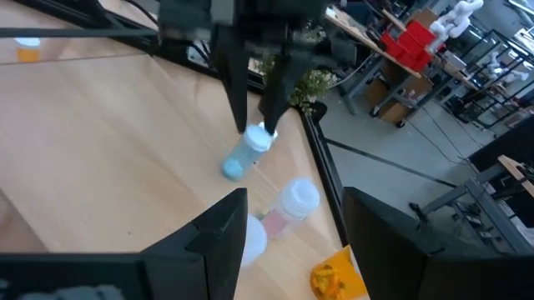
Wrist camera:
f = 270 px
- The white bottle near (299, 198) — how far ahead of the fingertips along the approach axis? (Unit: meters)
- 0.103 m
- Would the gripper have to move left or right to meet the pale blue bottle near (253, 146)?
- left
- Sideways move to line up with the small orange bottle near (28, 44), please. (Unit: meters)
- 0.334 m left
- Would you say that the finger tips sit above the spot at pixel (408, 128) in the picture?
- no
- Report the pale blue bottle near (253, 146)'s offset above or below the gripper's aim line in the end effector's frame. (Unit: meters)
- 0.025 m down
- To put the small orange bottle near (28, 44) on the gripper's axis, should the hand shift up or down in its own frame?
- up
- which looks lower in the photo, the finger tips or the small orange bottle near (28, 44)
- the finger tips
